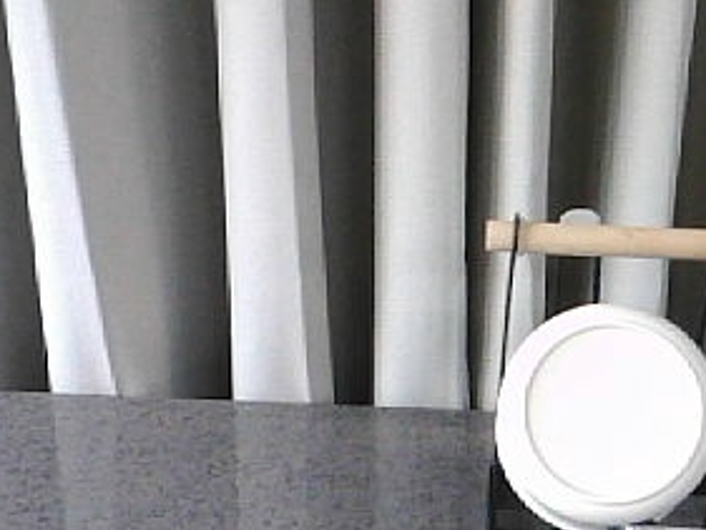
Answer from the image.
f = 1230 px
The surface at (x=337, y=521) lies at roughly 626 millimeters from the camera.
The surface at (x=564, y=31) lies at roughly 633 millimeters from the camera.
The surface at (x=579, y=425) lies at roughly 457 millimeters from the camera.
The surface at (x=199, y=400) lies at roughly 744 millimeters from the camera.
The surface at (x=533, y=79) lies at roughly 621 millimeters from the camera.
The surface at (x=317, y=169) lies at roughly 687 millimeters from the camera.
